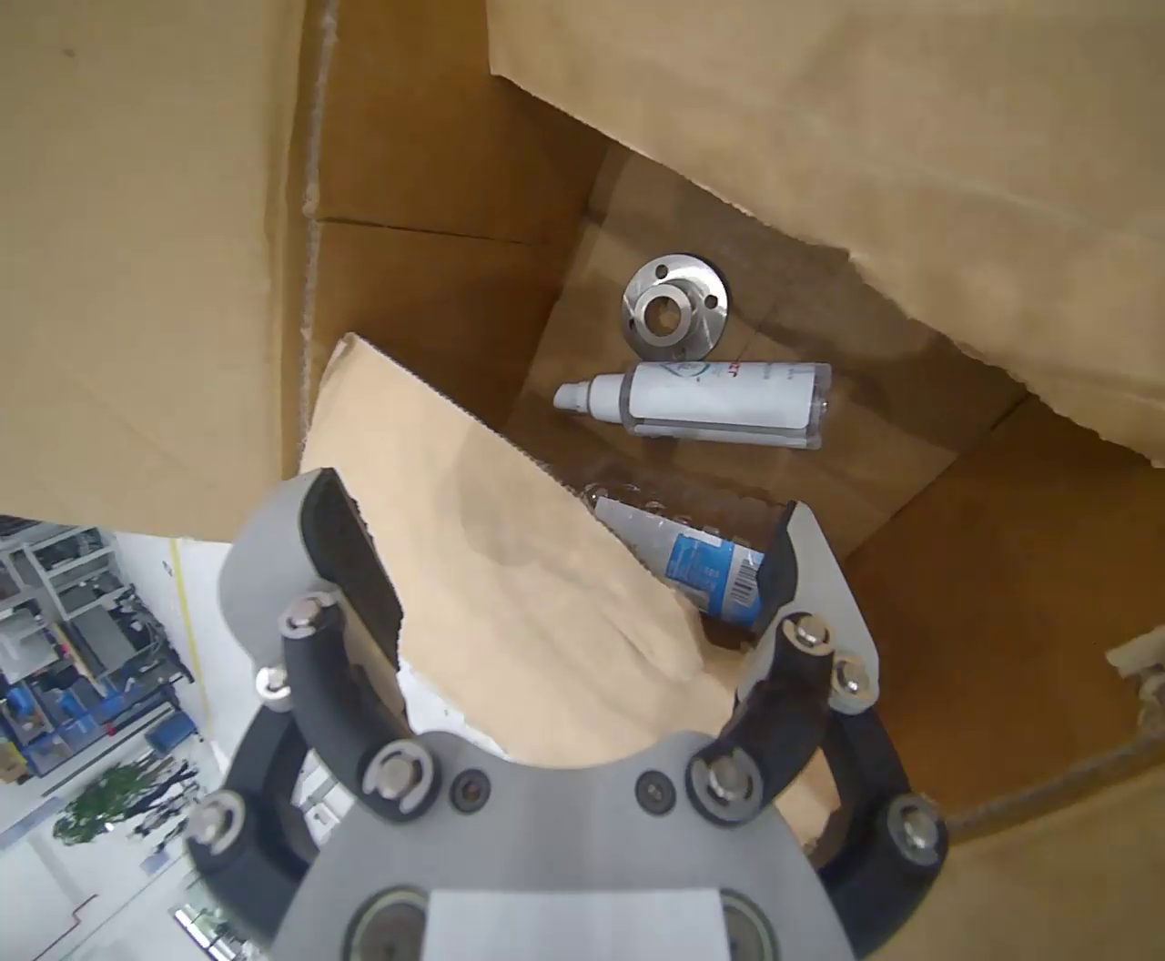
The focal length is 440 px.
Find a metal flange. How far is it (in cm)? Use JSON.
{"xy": [677, 305], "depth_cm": 21.2}
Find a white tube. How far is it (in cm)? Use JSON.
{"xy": [696, 404], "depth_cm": 21.1}
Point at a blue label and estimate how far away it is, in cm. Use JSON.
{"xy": [704, 563], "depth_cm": 20.8}
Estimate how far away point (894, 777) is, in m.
0.07
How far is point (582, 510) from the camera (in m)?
0.14
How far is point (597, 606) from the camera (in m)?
0.14
